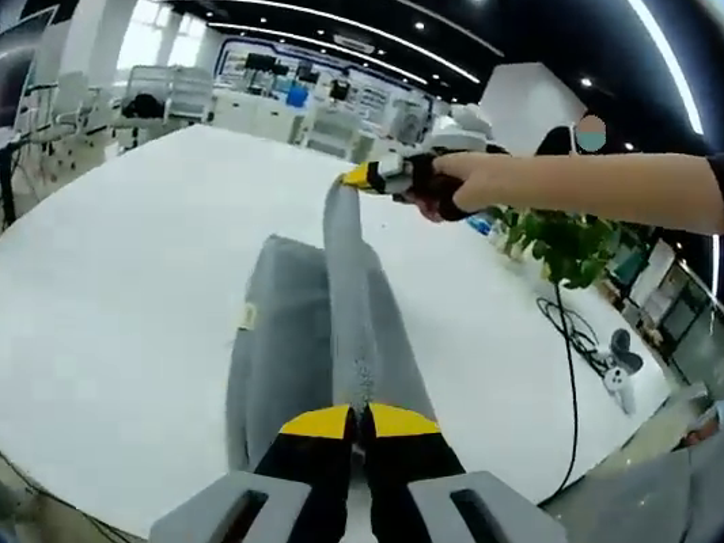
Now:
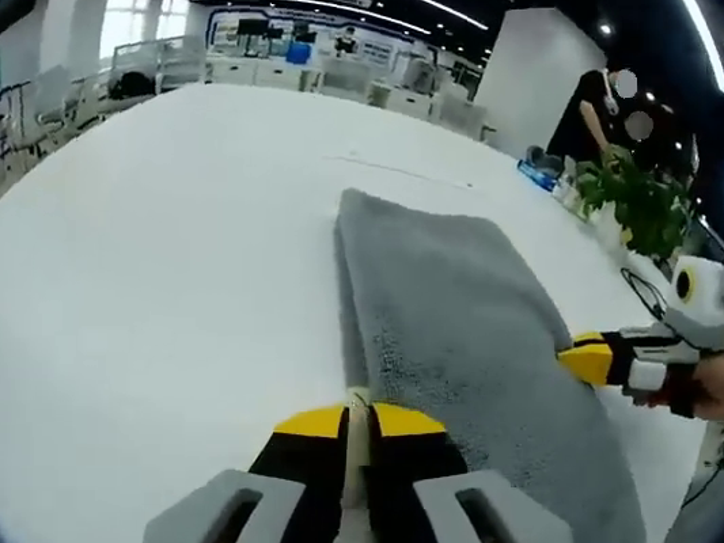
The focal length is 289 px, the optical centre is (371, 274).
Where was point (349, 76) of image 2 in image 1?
[338, 125]
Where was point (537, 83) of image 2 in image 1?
[517, 136]
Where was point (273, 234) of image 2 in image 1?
[231, 244]
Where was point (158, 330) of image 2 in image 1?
[170, 274]
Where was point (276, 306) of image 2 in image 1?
[224, 273]
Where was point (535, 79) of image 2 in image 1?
[516, 132]
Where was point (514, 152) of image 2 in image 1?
hidden
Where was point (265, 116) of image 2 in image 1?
[247, 167]
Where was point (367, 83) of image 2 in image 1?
[354, 132]
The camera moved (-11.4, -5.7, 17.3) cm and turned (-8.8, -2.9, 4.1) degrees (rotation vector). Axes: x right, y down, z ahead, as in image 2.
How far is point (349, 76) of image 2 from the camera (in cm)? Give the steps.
Match in image 1: (338, 125)
Lens distortion: too large to triangulate
Depth ≈ 214.3 cm
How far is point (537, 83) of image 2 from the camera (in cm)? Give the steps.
Match in image 1: (517, 136)
Lens distortion: too large to triangulate
Depth ≈ 230.5 cm
